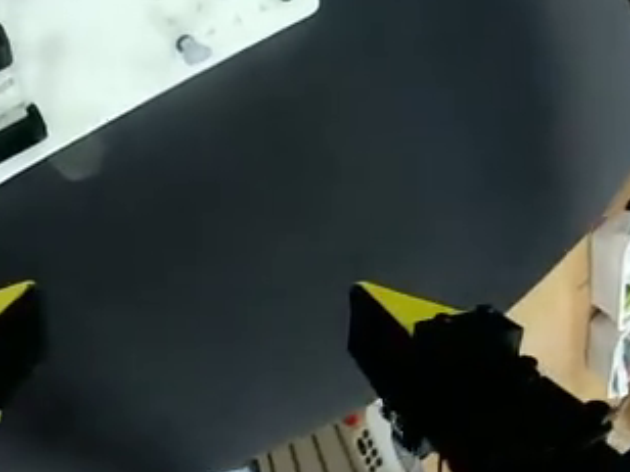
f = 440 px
Question: Quick one: depth of the point at column 17, row 84 (centimetres)?
Answer: 23.1 cm

Question: Between the point at column 203, row 381 and the point at column 561, row 278, which is at greater depth?
Answer: The point at column 561, row 278

Question: Find the depth of the point at column 408, row 203. (in centimetres)
Answer: 33.8 cm

Question: need distance the point at column 17, row 84 to the point at column 561, row 278
(in centimetres)
Answer: 161.6 cm

Question: what is distance of the point at column 174, row 421 to the camera
(in centimetres)
Answer: 34.7 cm

